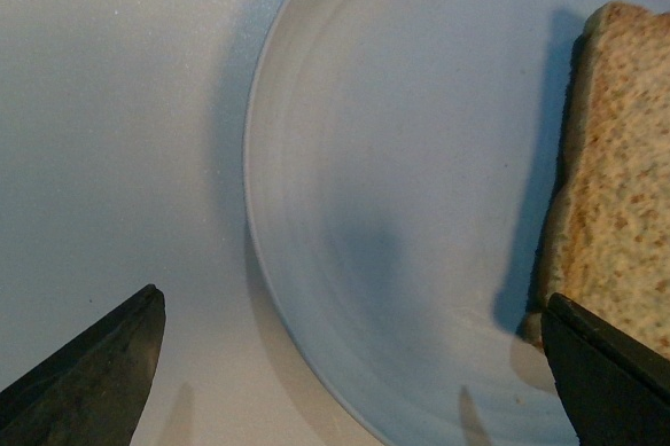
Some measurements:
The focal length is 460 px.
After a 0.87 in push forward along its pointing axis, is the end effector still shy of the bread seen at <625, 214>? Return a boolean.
True

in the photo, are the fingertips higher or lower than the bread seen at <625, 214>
The fingertips are lower in the photo.

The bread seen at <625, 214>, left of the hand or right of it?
For the bread seen at <625, 214>, it's right.

